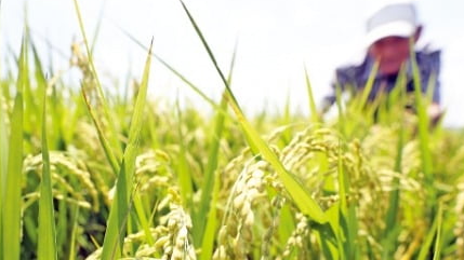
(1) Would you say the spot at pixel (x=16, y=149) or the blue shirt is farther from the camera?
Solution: That would be the blue shirt.
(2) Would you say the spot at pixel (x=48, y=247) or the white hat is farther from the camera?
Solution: That would be the white hat.
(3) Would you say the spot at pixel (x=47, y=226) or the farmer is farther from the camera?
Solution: That would be the farmer.
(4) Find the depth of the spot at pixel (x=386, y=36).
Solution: Maybe 6.1 ft.
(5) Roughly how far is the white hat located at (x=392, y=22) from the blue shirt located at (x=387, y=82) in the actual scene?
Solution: Close to 0.8 ft.
